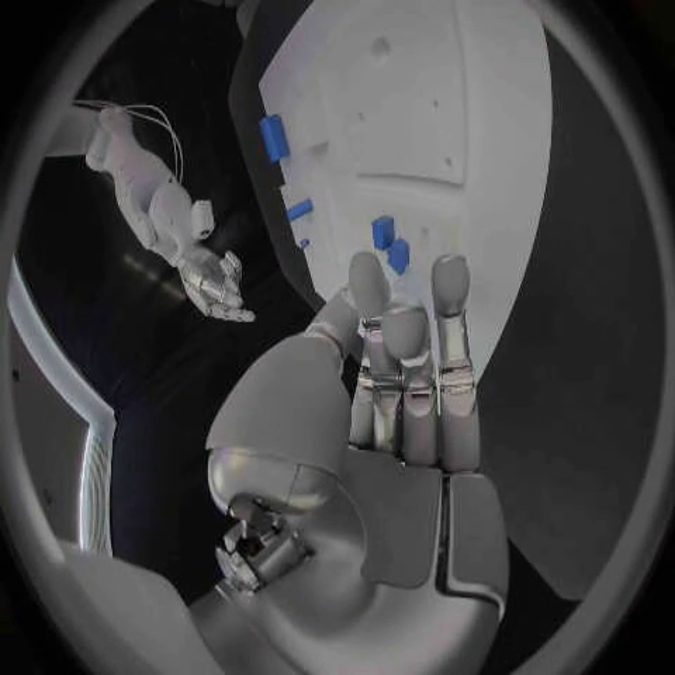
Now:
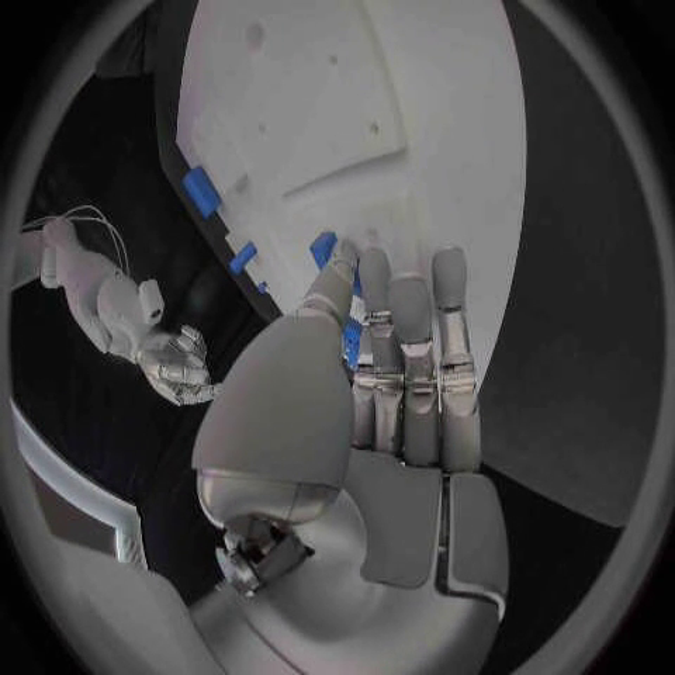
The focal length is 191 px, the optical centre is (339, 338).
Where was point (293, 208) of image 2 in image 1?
[362, 187]
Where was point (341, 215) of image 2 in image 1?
[402, 209]
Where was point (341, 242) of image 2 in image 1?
[397, 229]
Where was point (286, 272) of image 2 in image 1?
[335, 237]
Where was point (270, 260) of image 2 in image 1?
[321, 223]
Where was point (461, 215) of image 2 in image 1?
[490, 243]
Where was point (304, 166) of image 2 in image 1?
[385, 161]
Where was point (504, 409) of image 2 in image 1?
[490, 418]
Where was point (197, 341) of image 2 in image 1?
[237, 268]
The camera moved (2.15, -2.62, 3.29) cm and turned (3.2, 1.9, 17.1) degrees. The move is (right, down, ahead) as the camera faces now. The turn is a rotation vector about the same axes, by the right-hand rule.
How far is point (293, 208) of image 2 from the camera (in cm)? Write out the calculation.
In image 1: (362, 187)
Lens distortion: too large to triangulate
Depth by eye ≈ 14.6 cm
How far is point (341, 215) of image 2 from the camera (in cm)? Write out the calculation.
In image 1: (402, 209)
Lens distortion: too large to triangulate
Depth by eye ≈ 12.0 cm
